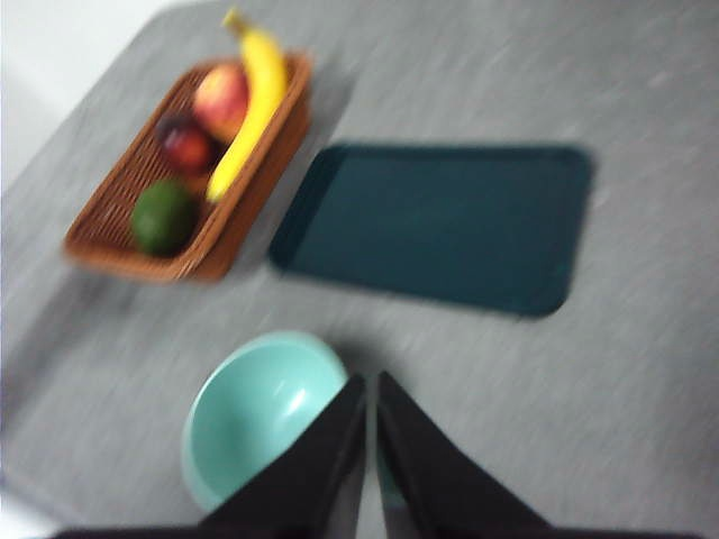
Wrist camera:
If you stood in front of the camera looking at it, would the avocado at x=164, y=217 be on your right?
yes

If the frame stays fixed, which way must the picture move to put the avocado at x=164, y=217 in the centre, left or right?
right

